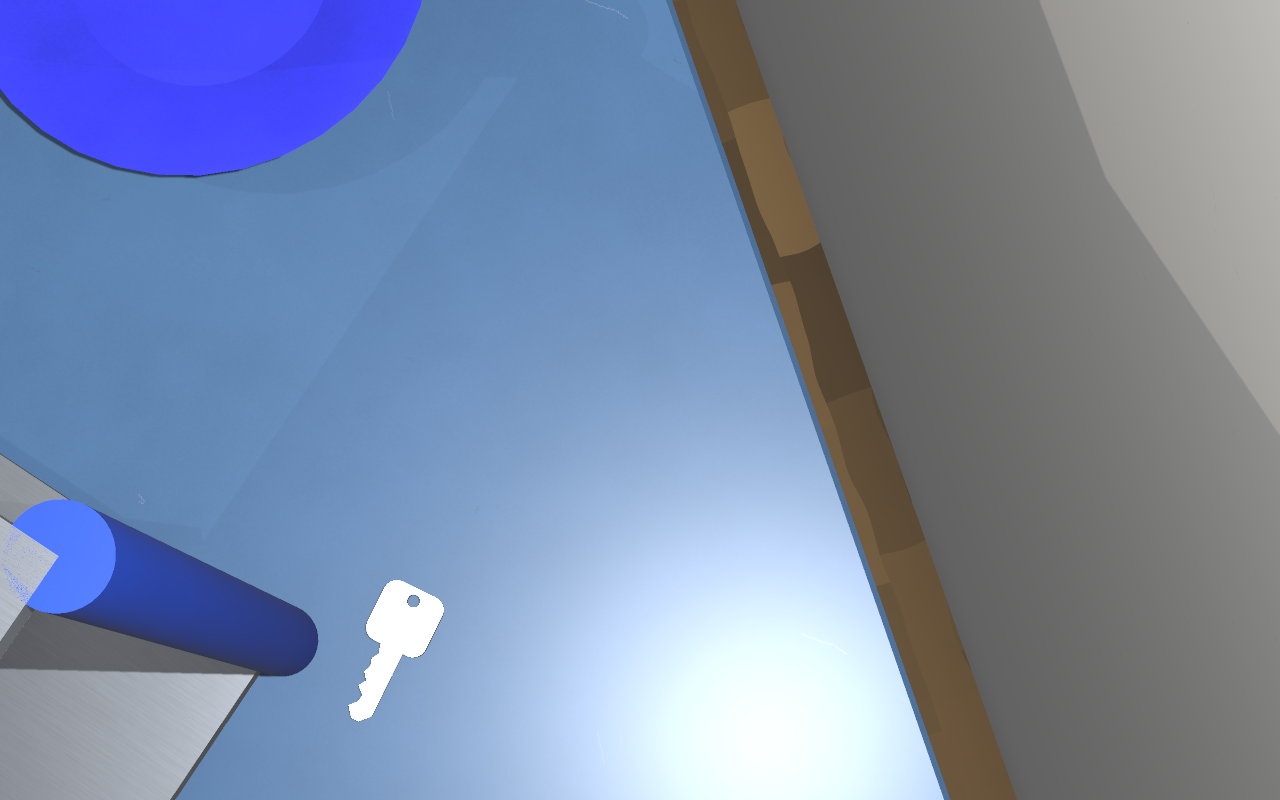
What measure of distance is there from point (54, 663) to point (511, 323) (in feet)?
0.565

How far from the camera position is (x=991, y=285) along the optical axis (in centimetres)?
113.1

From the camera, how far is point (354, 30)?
2.496 ft

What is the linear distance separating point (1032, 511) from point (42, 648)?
0.607m

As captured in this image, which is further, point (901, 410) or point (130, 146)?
point (901, 410)

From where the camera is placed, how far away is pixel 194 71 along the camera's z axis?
2.518 feet

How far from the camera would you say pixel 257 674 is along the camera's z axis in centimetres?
73.9

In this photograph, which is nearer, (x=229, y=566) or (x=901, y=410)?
(x=229, y=566)

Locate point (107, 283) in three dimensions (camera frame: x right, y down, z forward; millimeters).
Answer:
(-166, -36, 761)

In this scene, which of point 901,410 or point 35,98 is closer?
point 35,98

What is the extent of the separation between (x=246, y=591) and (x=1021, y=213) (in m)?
0.490

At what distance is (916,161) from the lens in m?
1.215

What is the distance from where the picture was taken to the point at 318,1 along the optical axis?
771 mm

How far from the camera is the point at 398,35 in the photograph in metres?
0.753

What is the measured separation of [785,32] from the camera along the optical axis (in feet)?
4.936

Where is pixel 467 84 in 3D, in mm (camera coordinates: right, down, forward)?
(-54, -99, 770)

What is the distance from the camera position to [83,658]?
2.413 feet

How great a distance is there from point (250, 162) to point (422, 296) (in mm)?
67

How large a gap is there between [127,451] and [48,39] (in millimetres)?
131

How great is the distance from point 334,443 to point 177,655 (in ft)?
0.262

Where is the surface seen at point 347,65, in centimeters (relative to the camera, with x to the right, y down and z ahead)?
(-9.0, -10.3, 75.7)
